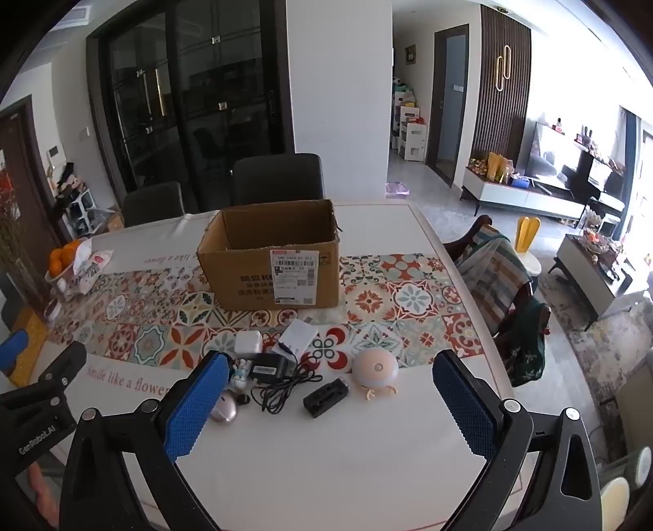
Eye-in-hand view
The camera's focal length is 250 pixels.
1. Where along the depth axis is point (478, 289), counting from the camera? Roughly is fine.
55 cm.
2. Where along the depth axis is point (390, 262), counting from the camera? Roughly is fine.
57 cm.
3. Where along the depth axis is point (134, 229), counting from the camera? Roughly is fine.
77 cm.
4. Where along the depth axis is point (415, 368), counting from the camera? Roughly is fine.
38 cm.
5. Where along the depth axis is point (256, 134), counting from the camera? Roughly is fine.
141 cm.
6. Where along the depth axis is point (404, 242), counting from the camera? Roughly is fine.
62 cm.
